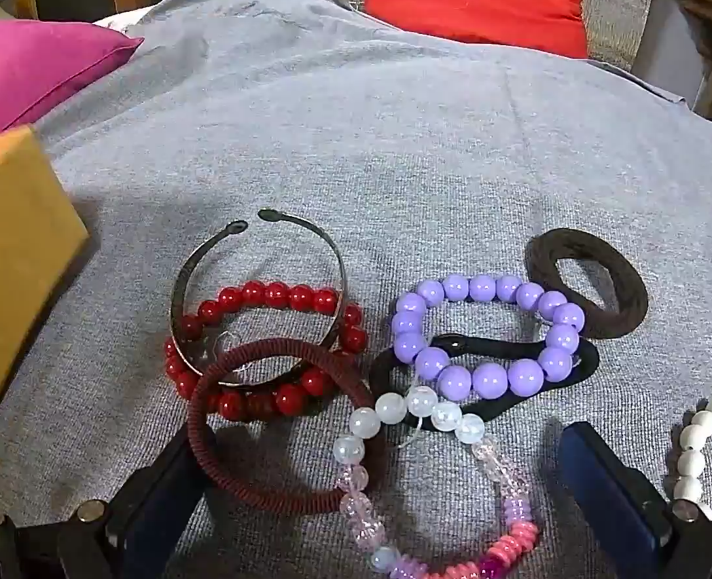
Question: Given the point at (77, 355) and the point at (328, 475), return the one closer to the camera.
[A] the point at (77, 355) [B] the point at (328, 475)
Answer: [B] the point at (328, 475)

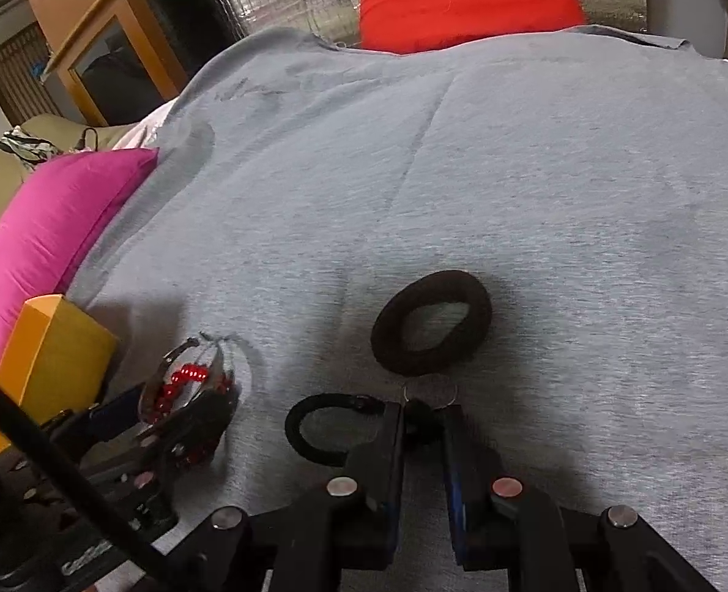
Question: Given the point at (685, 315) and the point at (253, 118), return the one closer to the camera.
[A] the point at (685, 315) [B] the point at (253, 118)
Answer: [A] the point at (685, 315)

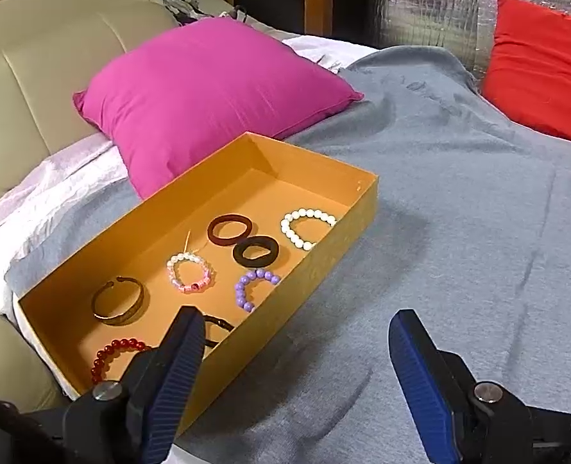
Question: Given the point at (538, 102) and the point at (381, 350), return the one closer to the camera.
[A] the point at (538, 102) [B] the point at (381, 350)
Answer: [B] the point at (381, 350)

